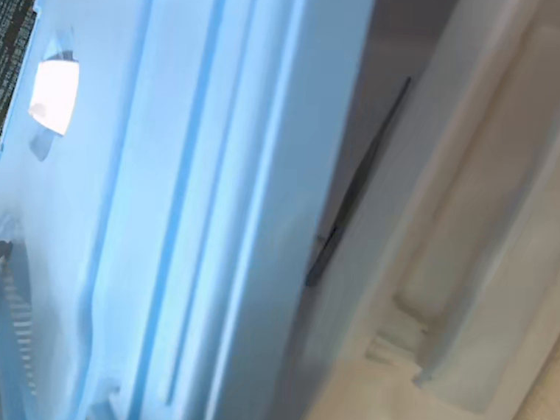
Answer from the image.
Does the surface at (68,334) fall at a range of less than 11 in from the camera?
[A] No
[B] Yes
[B]
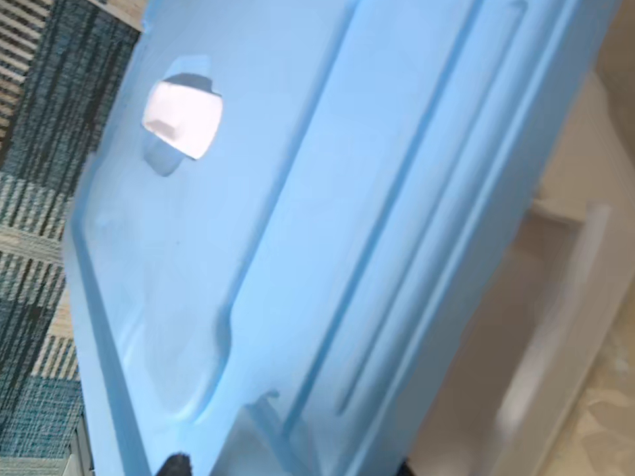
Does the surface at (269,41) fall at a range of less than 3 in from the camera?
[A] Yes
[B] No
[B]
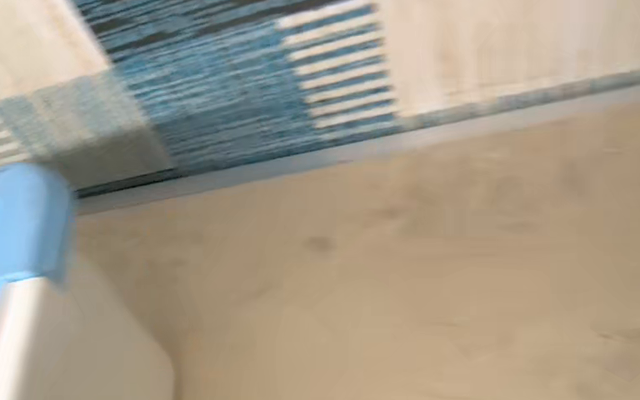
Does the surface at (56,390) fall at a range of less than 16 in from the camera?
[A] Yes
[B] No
[A]
